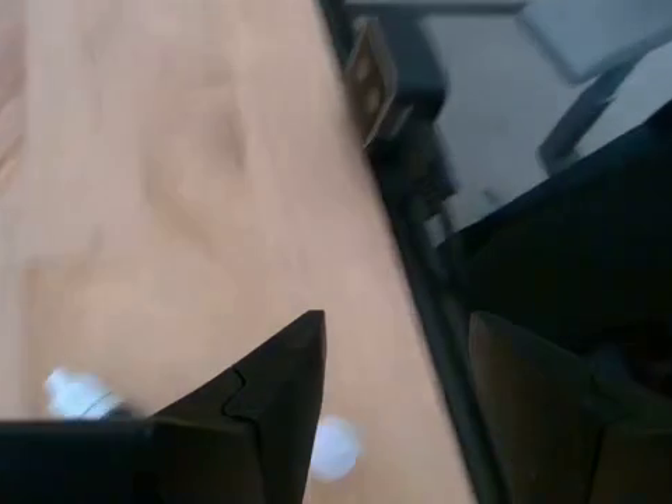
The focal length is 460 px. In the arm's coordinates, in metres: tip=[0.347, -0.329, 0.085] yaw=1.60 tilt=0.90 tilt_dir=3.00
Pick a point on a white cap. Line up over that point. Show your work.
White cap: pixel (83, 399)
Spot straight below the gripper: (340, 408)
Error right in the picture ≈ -0.089 m
Error up in the picture ≈ -0.004 m
Picture right, in the arm's axes = (cos(yaw), sin(yaw)) = (cos(1.60), sin(1.60)) = (-0.029, 1.000)
Picture up, in the arm's axes = (-sin(yaw), cos(yaw)) = (-1.000, -0.029)
Move = error right × picture right + error up × picture up = -0.089 × (-0.029, 1.000) + (-0.004) × (-1.000, -0.029) = (0.007, -0.089) m
New position = tip + move = (0.347, -0.329) + (0.007, -0.089) = (0.354, -0.418) m
Length of the move = √(0.007² + (-0.089)²) = 0.089 m
Lined up before the move (within 0.02 m)? 0.089 ≥ 0.02, so no
